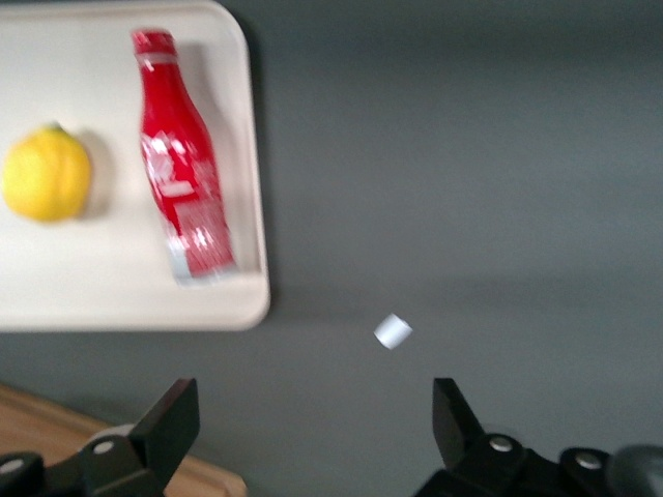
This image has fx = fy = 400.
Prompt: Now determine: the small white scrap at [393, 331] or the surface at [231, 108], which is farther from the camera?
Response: The small white scrap at [393, 331]

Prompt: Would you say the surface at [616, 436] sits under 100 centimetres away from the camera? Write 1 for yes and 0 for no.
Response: 1

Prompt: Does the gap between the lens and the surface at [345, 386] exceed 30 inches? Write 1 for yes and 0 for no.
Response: 0

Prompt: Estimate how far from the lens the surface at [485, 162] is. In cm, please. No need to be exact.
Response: About 33 centimetres

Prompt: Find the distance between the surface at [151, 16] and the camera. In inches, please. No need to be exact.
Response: About 12 inches

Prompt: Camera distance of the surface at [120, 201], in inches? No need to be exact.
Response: About 14 inches

